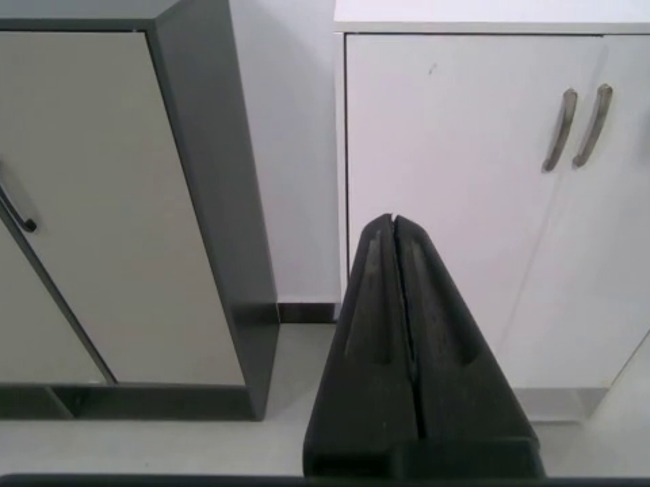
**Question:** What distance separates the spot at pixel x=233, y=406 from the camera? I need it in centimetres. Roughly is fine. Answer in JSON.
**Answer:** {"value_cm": 89}

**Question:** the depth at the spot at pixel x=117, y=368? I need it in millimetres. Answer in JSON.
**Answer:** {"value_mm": 791}

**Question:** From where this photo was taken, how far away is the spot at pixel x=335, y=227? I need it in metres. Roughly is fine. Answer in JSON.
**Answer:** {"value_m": 0.90}

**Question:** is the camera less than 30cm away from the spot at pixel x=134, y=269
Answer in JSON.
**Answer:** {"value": false}

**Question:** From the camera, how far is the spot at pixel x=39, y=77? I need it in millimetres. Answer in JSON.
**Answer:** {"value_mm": 466}

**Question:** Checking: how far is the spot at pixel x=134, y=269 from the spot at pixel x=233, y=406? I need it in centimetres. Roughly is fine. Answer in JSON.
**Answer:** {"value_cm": 40}

